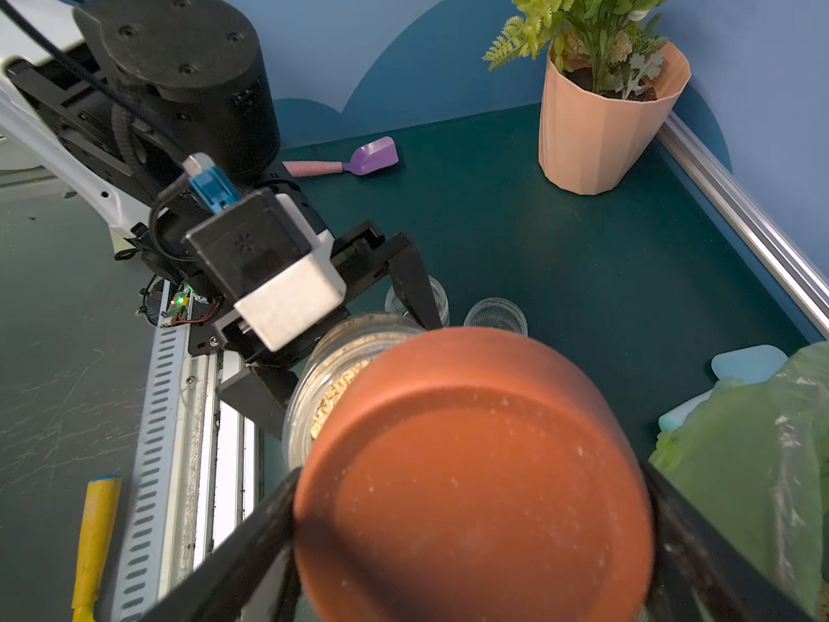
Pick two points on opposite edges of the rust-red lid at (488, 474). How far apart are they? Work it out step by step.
Real size ~ 7.1 cm
Edge pixels: (302, 474), (640, 474)
Size in pixels = 640 - 302 = 338 px
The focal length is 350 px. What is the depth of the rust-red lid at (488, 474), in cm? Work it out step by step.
Depth = focal length * real size / size in pixels = 350 * 7.1 / 338 = 7.4 cm
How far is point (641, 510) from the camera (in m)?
0.073
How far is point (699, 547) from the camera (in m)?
0.065
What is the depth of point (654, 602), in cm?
8.1
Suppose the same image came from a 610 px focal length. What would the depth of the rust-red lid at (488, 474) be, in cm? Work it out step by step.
Depth = focal length * real size / size in pixels = 610 * 7.1 / 338 = 12.8 cm
